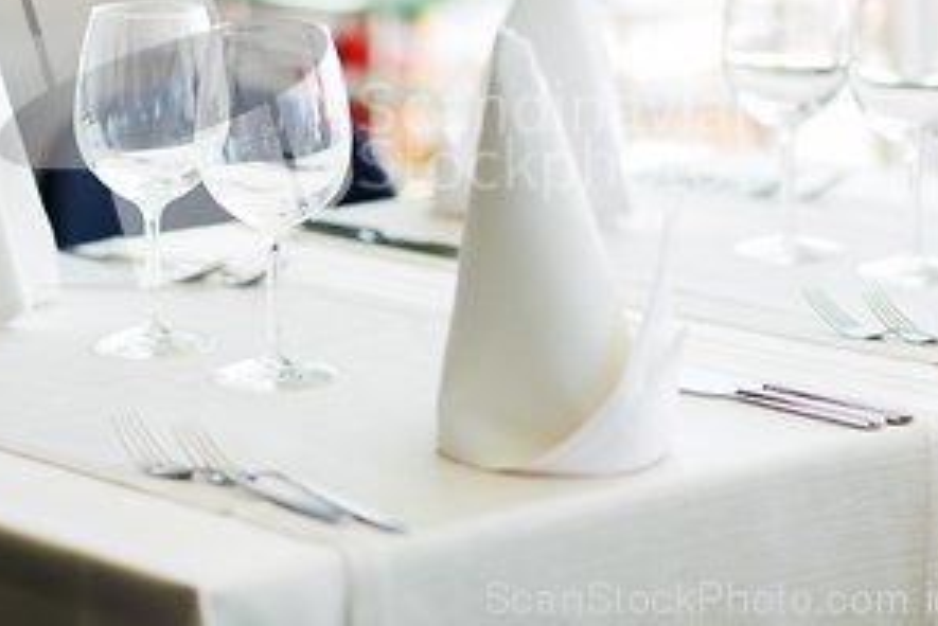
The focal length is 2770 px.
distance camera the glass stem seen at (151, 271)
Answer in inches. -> Its depth is about 64.5 in.
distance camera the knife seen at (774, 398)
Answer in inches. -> Its depth is about 59.0 in.
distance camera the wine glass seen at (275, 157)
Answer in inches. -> Its depth is about 58.5 in.
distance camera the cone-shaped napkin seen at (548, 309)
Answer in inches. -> Its depth is about 55.5 in.
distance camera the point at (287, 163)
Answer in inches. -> Its depth is about 58.6 in.
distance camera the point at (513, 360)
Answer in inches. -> Its depth is about 55.2 in.
